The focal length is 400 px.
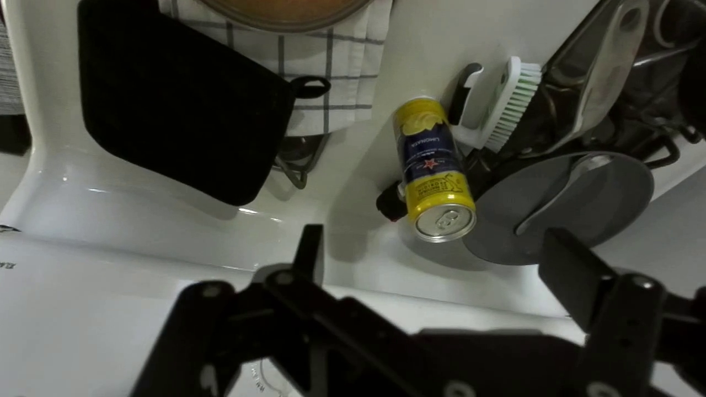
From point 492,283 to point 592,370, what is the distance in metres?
0.599

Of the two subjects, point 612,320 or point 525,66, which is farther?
point 525,66

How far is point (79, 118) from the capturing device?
41.6cm

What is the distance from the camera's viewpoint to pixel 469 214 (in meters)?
0.344

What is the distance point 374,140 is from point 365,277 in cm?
20.8

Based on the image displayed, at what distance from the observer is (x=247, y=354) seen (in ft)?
0.377

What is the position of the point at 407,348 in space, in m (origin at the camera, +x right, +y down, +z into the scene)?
(0.010, 0.030, 0.081)

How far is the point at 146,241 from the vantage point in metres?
0.463

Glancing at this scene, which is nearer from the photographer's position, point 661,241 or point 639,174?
point 639,174

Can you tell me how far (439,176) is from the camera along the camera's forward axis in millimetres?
345

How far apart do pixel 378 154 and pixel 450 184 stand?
156 millimetres

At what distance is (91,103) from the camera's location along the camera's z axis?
35.3cm

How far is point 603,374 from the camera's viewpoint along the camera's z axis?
0.073 m

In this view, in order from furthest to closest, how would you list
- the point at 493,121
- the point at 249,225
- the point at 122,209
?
the point at 249,225
the point at 122,209
the point at 493,121

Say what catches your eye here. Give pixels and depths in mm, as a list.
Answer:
- brush (510, 105): 392 mm

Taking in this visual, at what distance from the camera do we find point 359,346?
0.082 meters

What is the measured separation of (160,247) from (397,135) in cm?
29.9

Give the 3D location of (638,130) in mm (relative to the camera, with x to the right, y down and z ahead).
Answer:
(323, -80, 463)
